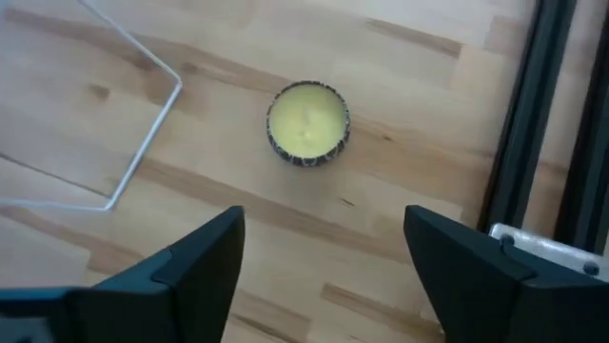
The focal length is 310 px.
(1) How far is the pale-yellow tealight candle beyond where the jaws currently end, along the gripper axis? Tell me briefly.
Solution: 5.0 inches.
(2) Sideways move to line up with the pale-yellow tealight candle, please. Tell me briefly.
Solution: 0.3 inches to the left.
